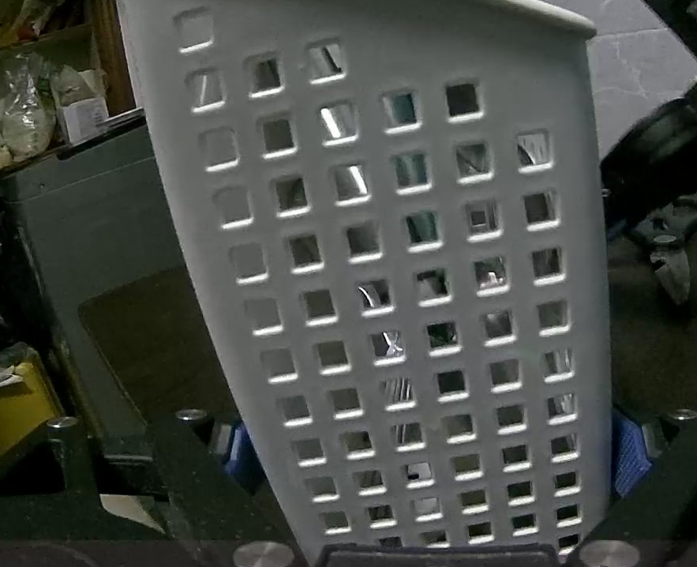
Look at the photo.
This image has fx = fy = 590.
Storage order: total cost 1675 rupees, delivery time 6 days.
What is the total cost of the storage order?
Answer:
The total cost of the storage order is 1675 rupees.
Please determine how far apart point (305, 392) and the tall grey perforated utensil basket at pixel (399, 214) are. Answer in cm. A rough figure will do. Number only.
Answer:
3
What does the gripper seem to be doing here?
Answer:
It seems to be gripping or about to grip a plastic basket with square holes.
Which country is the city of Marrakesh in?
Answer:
Marrakesh is in Morocco.
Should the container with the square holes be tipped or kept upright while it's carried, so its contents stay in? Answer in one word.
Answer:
Upright
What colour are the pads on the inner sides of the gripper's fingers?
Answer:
Dark blue
